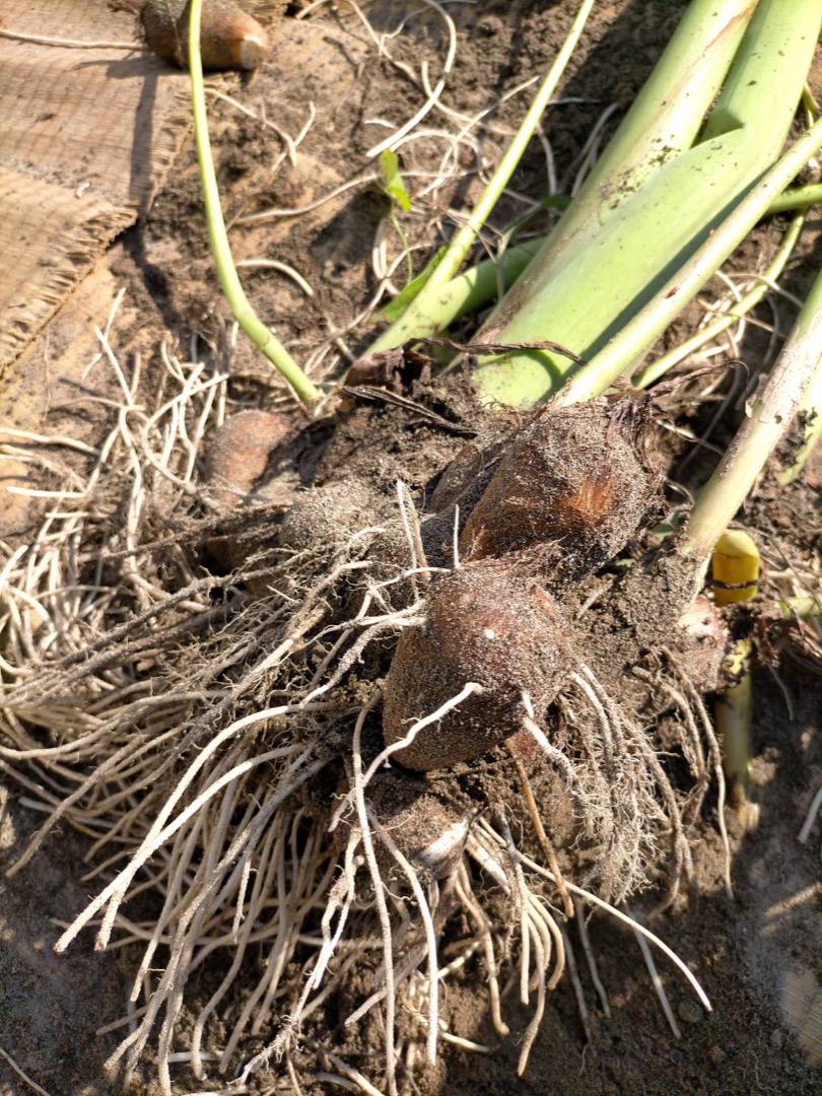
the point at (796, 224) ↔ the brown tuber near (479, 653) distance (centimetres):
31.9
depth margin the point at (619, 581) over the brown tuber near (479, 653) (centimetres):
8.6
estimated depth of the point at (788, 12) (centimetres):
64.4
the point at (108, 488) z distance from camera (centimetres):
63.7
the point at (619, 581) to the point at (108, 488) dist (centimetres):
22.9
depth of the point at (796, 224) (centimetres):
67.2
